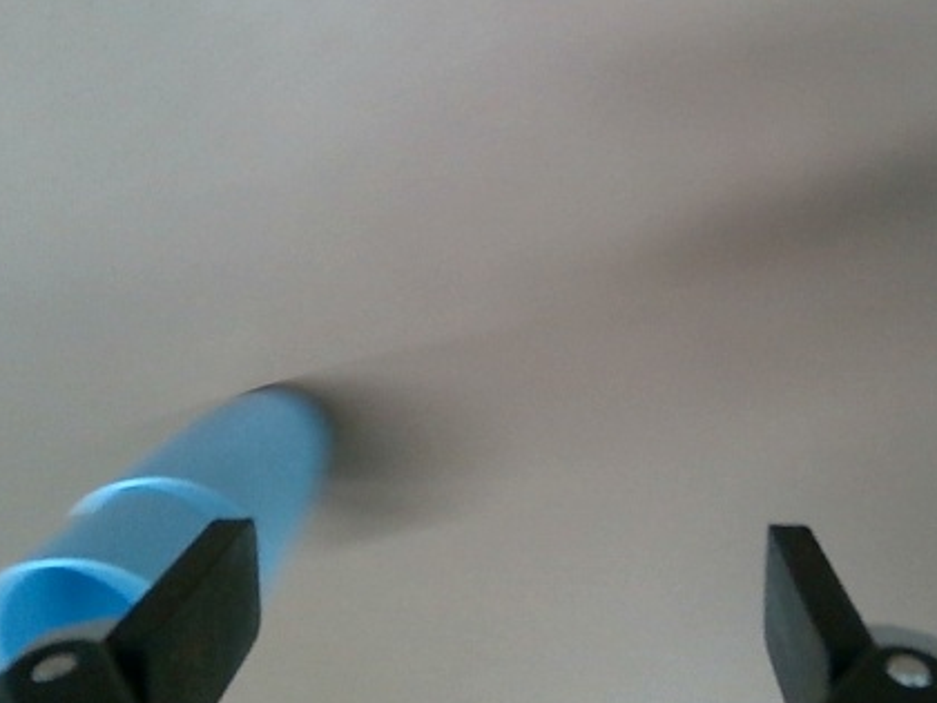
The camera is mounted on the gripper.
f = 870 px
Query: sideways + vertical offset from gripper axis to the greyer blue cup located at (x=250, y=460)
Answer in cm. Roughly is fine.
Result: Move the gripper 12 centimeters to the left and 6 centimeters down.
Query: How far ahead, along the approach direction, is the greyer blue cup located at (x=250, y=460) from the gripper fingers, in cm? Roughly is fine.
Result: The greyer blue cup located at (x=250, y=460): 19 centimeters.
